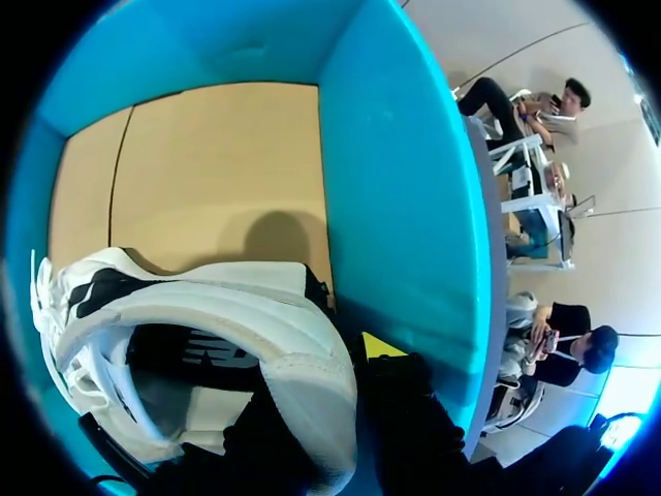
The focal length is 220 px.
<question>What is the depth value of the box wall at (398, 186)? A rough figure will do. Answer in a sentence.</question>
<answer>That's 4 inches.</answer>
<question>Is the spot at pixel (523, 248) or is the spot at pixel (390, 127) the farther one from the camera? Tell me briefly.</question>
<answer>Farther: the spot at pixel (523, 248)</answer>
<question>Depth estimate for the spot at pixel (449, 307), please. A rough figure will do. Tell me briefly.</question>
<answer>3 inches or so.</answer>
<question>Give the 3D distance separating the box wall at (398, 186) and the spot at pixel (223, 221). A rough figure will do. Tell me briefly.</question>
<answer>Just about 5 inches.</answer>
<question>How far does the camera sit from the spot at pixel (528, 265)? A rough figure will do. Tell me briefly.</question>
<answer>Approximately 46 inches.</answer>
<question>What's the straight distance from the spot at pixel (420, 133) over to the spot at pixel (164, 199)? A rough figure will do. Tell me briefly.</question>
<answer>Around 7 inches.</answer>
